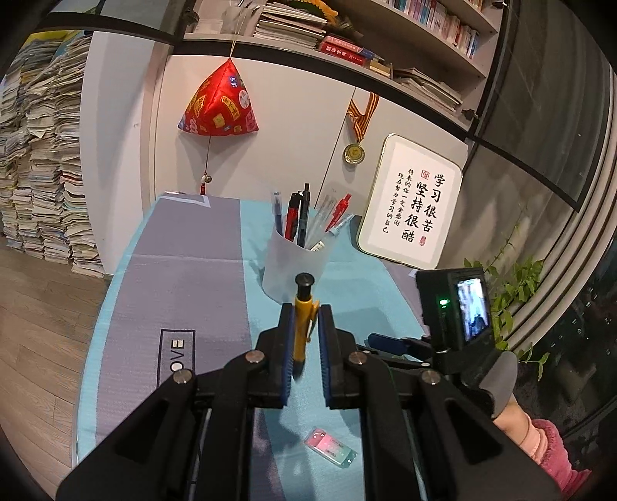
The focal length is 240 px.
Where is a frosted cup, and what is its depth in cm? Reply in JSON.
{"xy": [288, 259], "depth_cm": 25.3}
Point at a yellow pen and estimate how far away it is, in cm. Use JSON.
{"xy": [305, 308], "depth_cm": 11.5}
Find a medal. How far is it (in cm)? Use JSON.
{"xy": [354, 152], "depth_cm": 64.8}
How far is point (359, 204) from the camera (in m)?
0.788
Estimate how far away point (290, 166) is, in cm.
65.6
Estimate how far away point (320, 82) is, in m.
0.510
